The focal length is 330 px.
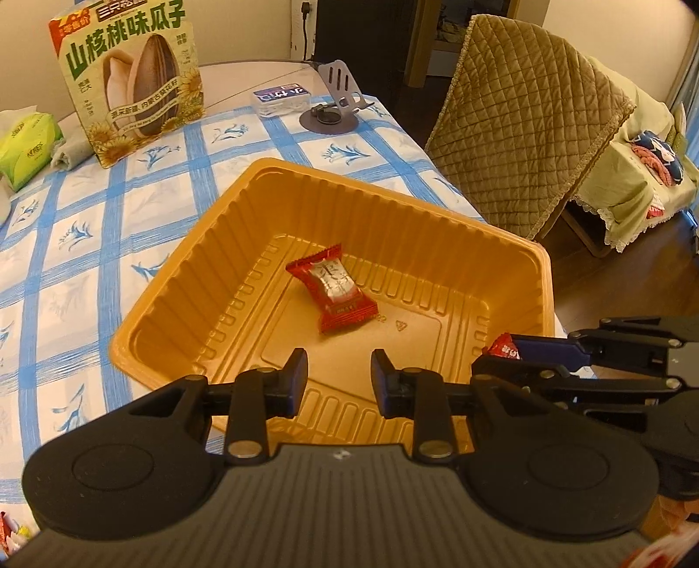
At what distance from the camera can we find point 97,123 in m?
0.303

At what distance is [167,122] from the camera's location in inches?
15.70

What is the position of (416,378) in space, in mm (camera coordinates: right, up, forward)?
(24, -32, 98)

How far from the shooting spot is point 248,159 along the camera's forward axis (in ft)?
1.232

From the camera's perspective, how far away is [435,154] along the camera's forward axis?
2.746 feet

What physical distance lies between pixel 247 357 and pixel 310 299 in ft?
0.231

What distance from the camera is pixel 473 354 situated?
0.251 meters

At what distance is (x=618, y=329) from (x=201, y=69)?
0.808 m

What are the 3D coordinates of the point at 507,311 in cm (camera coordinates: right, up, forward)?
(14.2, -3.0, 25.2)

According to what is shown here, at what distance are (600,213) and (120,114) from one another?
1.882 m

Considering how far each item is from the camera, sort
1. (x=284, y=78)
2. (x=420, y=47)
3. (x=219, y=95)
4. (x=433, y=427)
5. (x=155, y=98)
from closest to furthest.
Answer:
(x=433, y=427), (x=155, y=98), (x=219, y=95), (x=284, y=78), (x=420, y=47)

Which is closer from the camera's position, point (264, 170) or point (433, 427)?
point (433, 427)

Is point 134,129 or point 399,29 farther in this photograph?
point 399,29

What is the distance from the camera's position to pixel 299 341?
24.6 centimetres

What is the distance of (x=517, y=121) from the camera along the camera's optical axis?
23.33 inches

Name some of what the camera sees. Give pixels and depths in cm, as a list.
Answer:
- orange plastic tray (183, 279): 20.7 cm
- red jujube candy (333, 294): 24.2 cm

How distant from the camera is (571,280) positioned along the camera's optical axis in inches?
51.45

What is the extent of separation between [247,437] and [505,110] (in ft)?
2.589
